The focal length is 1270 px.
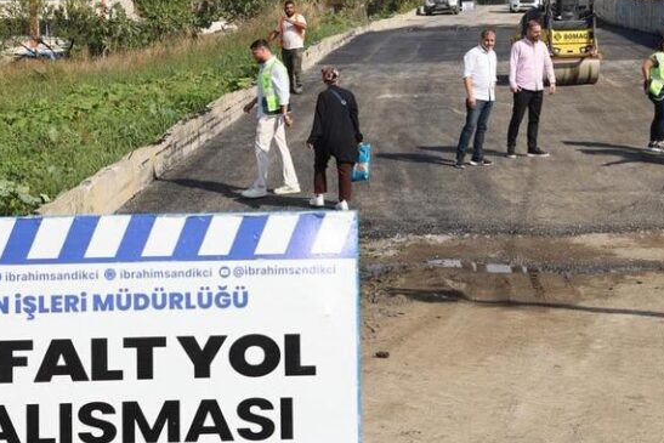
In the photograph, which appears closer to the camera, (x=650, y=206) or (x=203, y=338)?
(x=203, y=338)

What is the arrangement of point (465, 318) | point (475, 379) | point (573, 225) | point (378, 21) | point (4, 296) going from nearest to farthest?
point (4, 296), point (475, 379), point (465, 318), point (573, 225), point (378, 21)

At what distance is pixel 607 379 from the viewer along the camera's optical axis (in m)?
9.00

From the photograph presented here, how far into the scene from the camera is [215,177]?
1721 cm

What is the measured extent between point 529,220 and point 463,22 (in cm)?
4434

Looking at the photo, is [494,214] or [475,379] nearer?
[475,379]

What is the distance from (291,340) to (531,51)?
552 inches

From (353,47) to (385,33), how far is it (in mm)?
9158

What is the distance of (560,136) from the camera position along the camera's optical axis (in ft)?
65.2

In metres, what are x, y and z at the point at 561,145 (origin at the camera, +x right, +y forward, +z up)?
(3.50, 19.17, 1.17)

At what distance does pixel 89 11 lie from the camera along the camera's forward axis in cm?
5774

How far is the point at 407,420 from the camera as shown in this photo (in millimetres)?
8293

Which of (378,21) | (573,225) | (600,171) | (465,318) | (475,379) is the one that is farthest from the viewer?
(378,21)

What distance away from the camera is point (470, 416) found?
833 cm

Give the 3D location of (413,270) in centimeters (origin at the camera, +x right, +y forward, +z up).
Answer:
(81, 1267, -49)

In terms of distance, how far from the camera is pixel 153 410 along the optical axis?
4.58 metres

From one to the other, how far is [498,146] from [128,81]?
36.7 feet

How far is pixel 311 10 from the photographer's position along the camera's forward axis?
175ft

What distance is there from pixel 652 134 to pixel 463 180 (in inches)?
135

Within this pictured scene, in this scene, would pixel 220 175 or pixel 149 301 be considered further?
pixel 220 175

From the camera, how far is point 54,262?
4.53 m

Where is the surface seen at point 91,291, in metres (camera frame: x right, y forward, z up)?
(-0.85, 4.55, -0.25)

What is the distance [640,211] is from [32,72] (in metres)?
24.8
